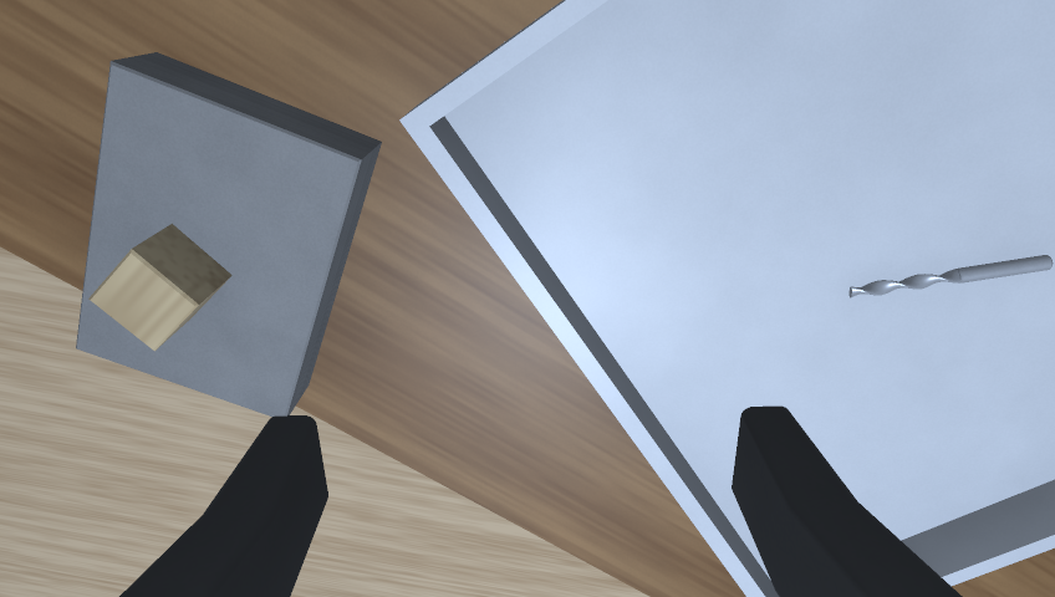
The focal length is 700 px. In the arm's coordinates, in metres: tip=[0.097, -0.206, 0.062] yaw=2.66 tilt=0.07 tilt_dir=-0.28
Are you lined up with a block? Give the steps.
Block: pixel (159, 286)
Where the gripper would land: (548, 245)
Gap right in the picture ≈ -0.113 m
Gap up in the picture ≈ 0.004 m
Picture right, in the arm's axes = (cos(yaw), sin(yaw)) = (cos(2.66), sin(2.66)) = (-0.886, 0.463)
Picture up, in the arm's axes = (-sin(yaw), cos(yaw)) = (-0.463, -0.886)
Move = gap right × picture right + gap up × picture up = -0.113 × (-0.886, 0.463) + 0.004 × (-0.463, -0.886) = (0.098, -0.056) m
Goal = tip + move = (0.097, -0.206) + (0.098, -0.056) = (0.195, -0.262) m
Distance to move = √(0.098² + (-0.056)²) = 0.113 m
Lined up (within 0.02 m)? 0.113 ≥ 0.02, so no
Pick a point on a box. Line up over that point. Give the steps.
Box: pixel (239, 209)
Where the gripper would land: (548, 245)
Gap right in the picture ≈ -0.097 m
Gap up in the picture ≈ 0.021 m
Picture right, in the arm's axes = (cos(yaw), sin(yaw)) = (cos(2.66), sin(2.66)) = (-0.886, 0.463)
Picture up, in the arm's axes = (-sin(yaw), cos(yaw)) = (-0.463, -0.886)
Move = gap right × picture right + gap up × picture up = -0.097 × (-0.886, 0.463) + 0.021 × (-0.463, -0.886) = (0.076, -0.064) m
Goal = tip + move = (0.097, -0.206) + (0.076, -0.064) = (0.173, -0.270) m
Distance to move = √(0.076² + (-0.064)²) = 0.099 m
Lined up before the move (within 0.02 m)? 0.099 ≥ 0.02, so no
